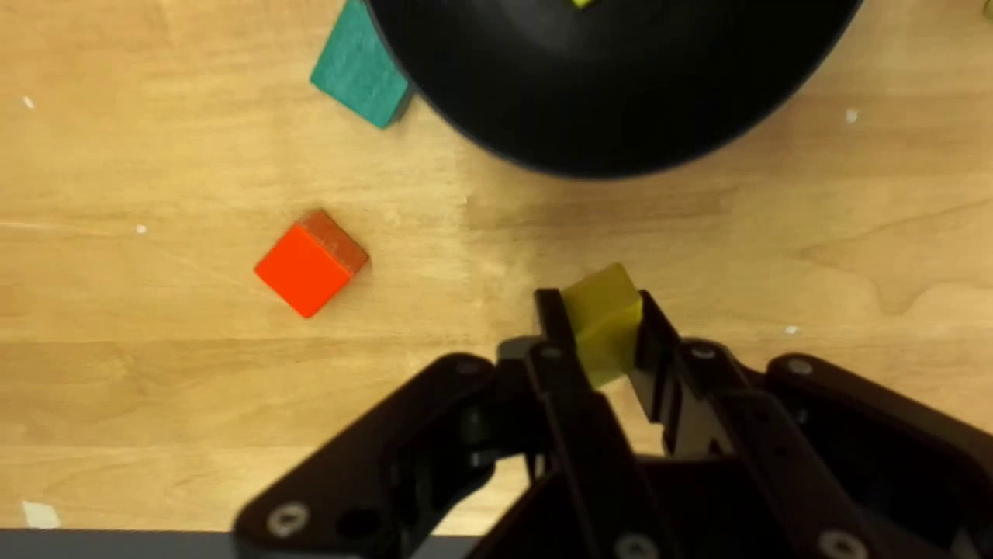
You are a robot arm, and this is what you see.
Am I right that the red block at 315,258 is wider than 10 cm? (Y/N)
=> N
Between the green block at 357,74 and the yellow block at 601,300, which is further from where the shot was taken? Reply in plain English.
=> The green block is further.
